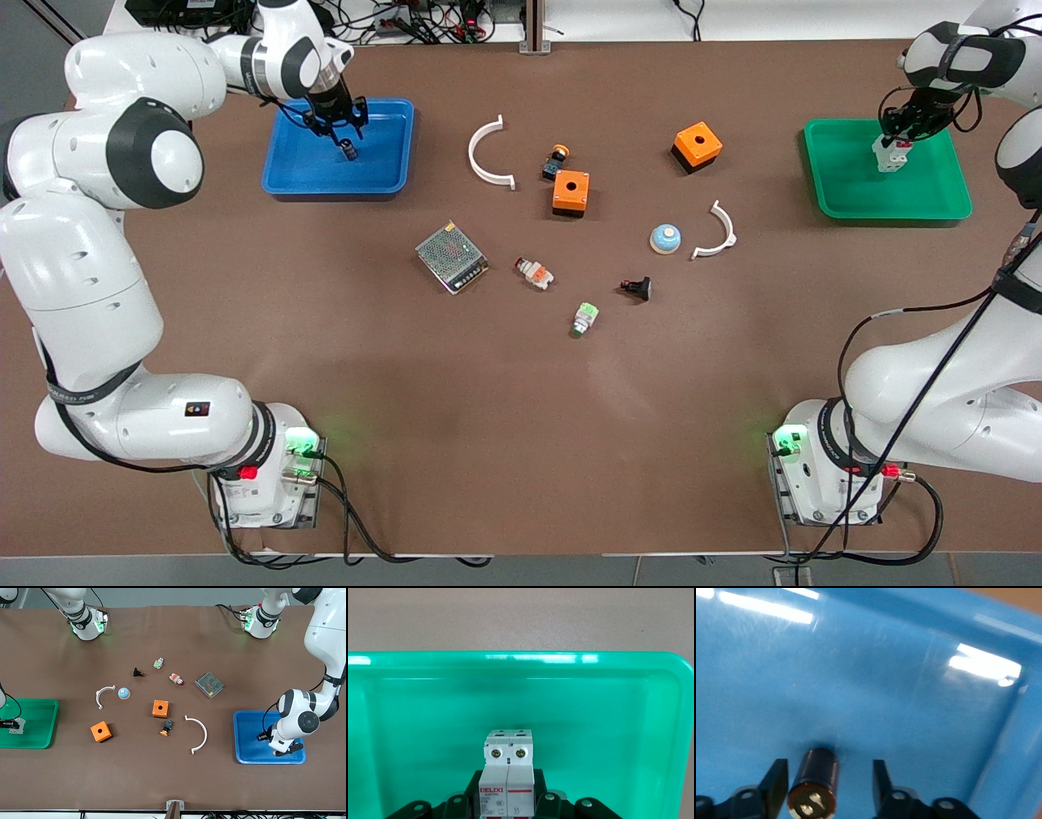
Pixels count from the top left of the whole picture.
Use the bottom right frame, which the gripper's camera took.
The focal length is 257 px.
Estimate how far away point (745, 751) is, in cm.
19.7
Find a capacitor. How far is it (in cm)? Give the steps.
Position in the image: (815, 785)
Edges: (793, 784), (837, 787)
Span in the image = √((837 − 793)² + (787 − 784)²) = 44 px
Actual span ≈ 2.7 cm
Distance from the camera = focal length × actual span / span in the image = 257 × 2.7 / 44 = 15.8 cm
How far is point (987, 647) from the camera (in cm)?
17.4
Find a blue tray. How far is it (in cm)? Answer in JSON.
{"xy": [862, 655], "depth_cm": 18.0}
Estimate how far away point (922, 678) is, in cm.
18.3
